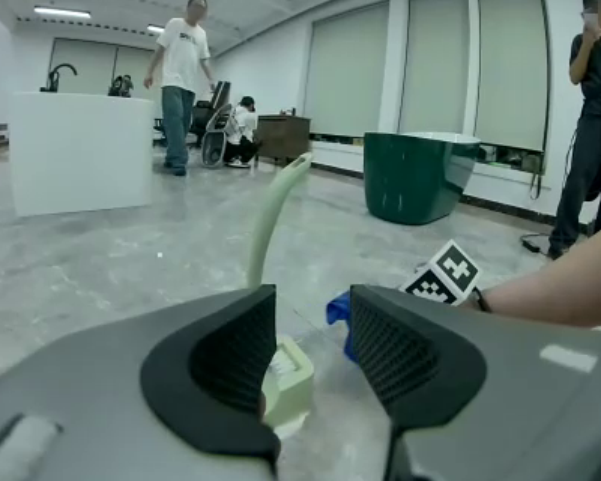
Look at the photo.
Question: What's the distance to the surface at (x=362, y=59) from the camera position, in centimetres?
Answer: 237 centimetres

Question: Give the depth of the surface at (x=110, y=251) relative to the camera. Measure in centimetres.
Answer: 69 centimetres

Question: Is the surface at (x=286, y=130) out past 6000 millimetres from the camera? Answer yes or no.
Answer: No

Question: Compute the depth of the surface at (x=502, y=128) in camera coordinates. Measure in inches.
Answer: 62 inches

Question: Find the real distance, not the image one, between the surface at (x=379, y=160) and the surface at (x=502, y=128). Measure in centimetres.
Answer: 174 centimetres

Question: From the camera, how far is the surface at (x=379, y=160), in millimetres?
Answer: 1154 millimetres

